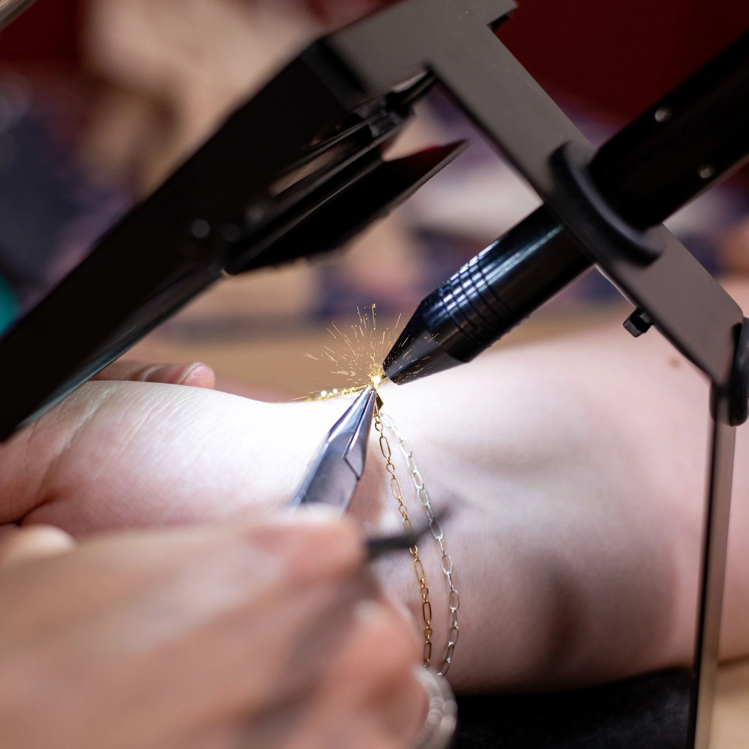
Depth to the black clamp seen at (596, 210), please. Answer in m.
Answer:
0.184 m
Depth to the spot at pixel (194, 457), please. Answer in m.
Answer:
0.234 m
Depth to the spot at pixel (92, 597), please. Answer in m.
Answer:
0.172 m
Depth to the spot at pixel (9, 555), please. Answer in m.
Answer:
0.178 m
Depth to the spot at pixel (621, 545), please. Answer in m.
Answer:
0.276 m
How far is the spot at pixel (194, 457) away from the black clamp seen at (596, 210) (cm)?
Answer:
10.2 cm
